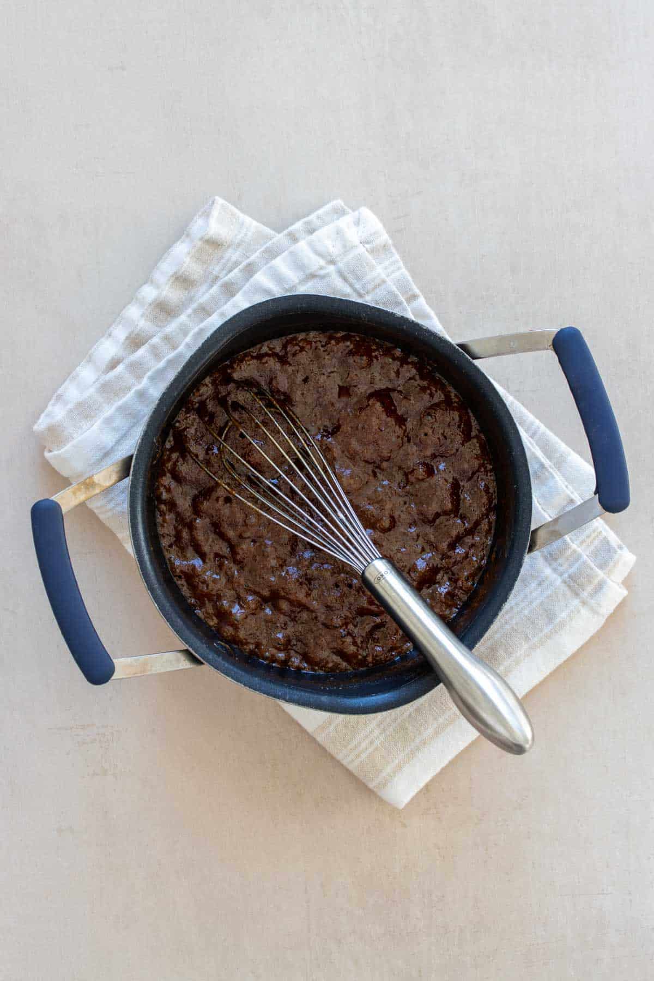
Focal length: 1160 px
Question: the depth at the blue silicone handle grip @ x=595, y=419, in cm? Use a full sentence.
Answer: The camera is separated from the blue silicone handle grip @ x=595, y=419 by 56cm.

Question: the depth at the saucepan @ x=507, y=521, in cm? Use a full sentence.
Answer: The camera is separated from the saucepan @ x=507, y=521 by 59cm.

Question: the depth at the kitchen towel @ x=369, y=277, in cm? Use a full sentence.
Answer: The camera is separated from the kitchen towel @ x=369, y=277 by 63cm.

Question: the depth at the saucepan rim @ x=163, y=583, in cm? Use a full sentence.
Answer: The camera is separated from the saucepan rim @ x=163, y=583 by 58cm.

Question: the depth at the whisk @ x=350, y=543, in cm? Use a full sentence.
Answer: The camera is separated from the whisk @ x=350, y=543 by 58cm.

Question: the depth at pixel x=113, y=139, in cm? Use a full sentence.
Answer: The camera is separated from pixel x=113, y=139 by 66cm.

